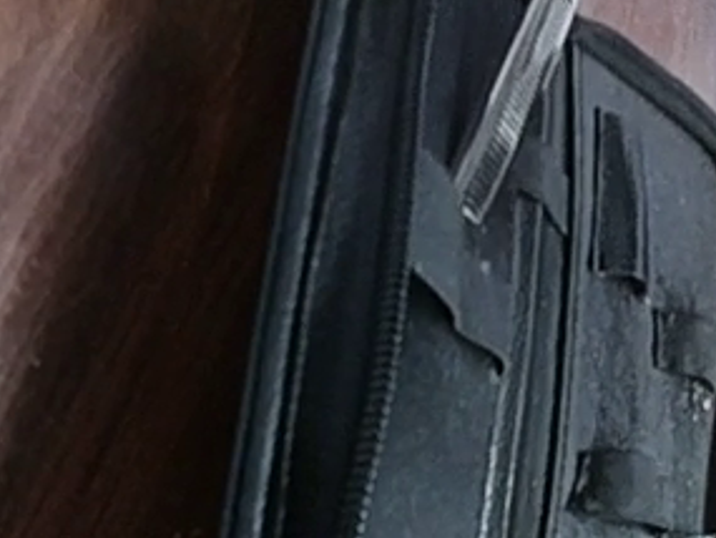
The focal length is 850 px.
How far away does point <184, 109> sit from the point where this was shot? Roughly is fine.
Approximately 15 cm

Not the pixel distance, the real one: how far is point <184, 109> from point <393, 131>? Roughly is fine.
Approximately 4 cm

Length of the straight line joining point <262, 31> and point <689, 478>? Roughly is fine.
Approximately 18 cm

Would point <41, 6> be farther from the viewpoint than point <689, 478>?
No

Estimate how far from the lens point <262, 31> is. Roughly is fine.
Approximately 17 cm

camera to point <340, 59> distance pls
Roughly is fine.
Approximately 13 cm

how far past point <393, 131> is point <667, 330>, depth-wise
Roughly is fine.
Approximately 11 cm

